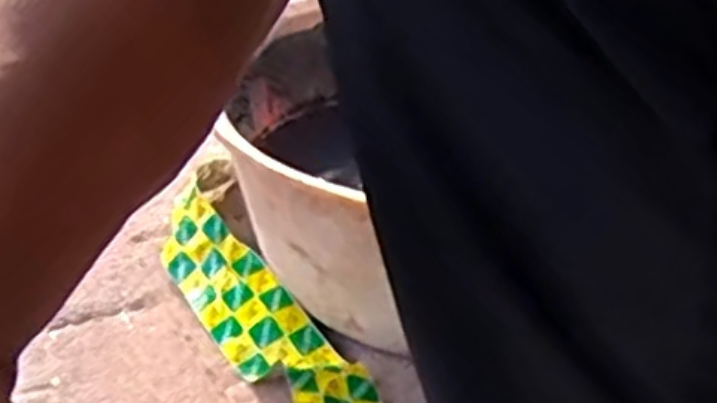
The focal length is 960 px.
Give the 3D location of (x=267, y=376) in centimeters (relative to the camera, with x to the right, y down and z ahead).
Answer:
(-6.4, 12.4, 67.0)

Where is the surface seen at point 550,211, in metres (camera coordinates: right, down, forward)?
(0.055, 0.003, 0.288)

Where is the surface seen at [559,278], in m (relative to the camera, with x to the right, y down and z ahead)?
(0.062, 0.024, 0.310)

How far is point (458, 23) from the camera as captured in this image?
0.25 metres

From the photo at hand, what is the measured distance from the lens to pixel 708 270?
11.87 inches

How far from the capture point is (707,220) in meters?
0.28

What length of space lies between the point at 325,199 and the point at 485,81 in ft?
1.16

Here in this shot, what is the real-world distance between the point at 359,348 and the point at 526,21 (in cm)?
48.8

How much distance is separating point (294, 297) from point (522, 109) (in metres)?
0.47

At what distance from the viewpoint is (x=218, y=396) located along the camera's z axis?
2.152ft

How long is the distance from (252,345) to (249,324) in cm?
1.7

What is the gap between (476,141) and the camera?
27.6 cm

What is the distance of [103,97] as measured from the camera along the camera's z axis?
0.26 metres

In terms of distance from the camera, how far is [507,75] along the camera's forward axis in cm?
25.5

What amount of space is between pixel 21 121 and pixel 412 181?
12.7 cm

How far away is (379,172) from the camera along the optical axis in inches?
12.12

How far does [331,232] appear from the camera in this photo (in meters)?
0.63

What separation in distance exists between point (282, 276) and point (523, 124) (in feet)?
1.52
